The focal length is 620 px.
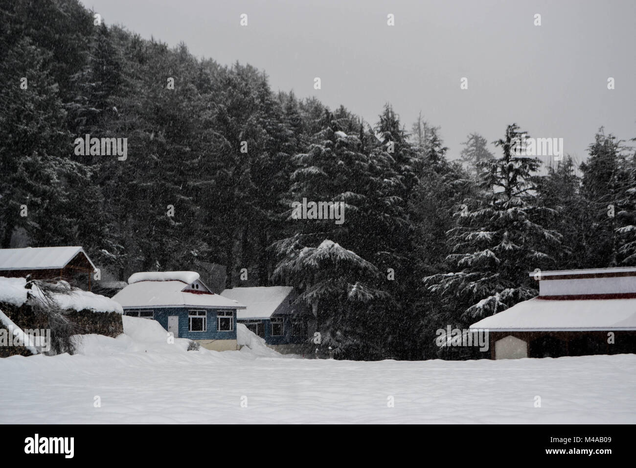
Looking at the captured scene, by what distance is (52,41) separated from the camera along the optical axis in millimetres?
52562

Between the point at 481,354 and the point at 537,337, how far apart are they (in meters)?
9.01

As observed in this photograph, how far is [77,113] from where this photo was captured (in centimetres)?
4944

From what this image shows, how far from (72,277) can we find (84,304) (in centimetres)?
641

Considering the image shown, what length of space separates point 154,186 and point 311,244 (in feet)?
41.2

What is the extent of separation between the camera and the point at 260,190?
53.6 metres

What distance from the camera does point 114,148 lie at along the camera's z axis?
153ft

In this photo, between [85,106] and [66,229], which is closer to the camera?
[66,229]

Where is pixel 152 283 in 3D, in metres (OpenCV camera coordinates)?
(-11.00, 3.27, 41.38)

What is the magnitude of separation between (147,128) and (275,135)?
12183 millimetres

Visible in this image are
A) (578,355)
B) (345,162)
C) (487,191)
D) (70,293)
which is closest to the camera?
(70,293)

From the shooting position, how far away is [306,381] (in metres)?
17.4

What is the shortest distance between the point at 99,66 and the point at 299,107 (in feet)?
80.5

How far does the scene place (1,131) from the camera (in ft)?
125

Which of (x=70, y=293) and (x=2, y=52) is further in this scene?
(x=2, y=52)

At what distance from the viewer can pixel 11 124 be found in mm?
38469

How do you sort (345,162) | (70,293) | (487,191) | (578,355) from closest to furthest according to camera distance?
(70,293) < (578,355) < (487,191) < (345,162)

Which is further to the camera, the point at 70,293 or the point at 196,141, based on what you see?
the point at 196,141

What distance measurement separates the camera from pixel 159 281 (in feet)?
136

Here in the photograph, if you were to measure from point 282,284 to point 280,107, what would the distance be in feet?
54.6

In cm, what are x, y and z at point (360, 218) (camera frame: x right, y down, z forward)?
(314, -114, 4619)

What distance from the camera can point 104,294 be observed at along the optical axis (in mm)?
47250

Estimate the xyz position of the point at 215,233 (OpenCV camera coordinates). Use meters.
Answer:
(-8.79, -0.06, 53.66)
